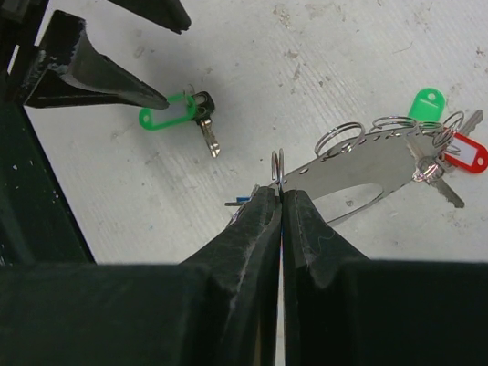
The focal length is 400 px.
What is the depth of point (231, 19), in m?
0.325
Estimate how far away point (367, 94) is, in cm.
30.6
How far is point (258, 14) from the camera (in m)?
0.323
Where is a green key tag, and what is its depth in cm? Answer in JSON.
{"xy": [427, 108], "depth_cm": 29.7}
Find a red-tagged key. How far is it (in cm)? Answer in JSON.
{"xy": [472, 158], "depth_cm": 28.7}
